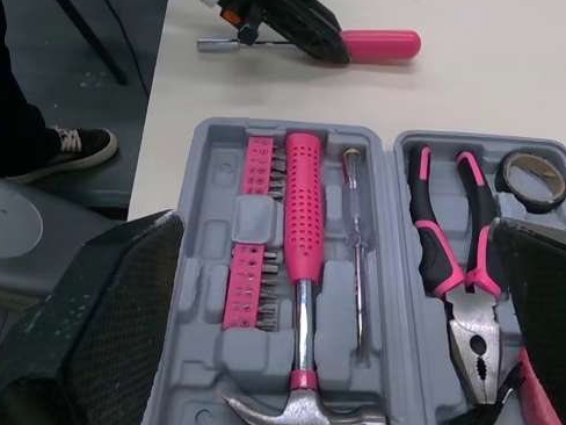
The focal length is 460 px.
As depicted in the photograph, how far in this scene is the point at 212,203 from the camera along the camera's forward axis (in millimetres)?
275

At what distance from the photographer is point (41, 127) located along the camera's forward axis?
40.82 inches

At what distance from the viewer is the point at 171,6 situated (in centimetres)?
39.1

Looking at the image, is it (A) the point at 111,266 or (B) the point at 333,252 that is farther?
(B) the point at 333,252

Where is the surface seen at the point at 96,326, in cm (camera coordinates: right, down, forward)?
(-2.5, 1.5, 6.2)

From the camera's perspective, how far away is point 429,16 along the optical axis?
1.290 ft

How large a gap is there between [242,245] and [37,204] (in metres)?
0.203

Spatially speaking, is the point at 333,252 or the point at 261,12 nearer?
the point at 333,252

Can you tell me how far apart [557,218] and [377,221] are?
0.117 m

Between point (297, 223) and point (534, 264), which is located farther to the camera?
point (297, 223)

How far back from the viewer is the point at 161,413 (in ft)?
0.668

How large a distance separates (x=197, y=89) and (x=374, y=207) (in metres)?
0.163

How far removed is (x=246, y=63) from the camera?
0.352 metres

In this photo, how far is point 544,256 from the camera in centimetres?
7.9

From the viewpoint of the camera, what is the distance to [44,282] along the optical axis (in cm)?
35.1

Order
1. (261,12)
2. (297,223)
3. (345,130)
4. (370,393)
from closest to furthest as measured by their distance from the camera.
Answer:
1. (370,393)
2. (297,223)
3. (345,130)
4. (261,12)

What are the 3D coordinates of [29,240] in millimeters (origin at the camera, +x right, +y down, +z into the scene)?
(-186, 21, 344)

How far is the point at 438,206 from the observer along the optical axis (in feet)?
0.895

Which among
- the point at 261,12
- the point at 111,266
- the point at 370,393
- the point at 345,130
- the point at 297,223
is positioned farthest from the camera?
the point at 261,12

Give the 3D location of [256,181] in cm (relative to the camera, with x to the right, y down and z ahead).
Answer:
(-1.5, -1.8, 26.8)

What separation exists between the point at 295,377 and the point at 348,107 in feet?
0.646

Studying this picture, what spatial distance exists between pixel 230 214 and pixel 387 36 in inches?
7.39

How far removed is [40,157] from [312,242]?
98.4 cm
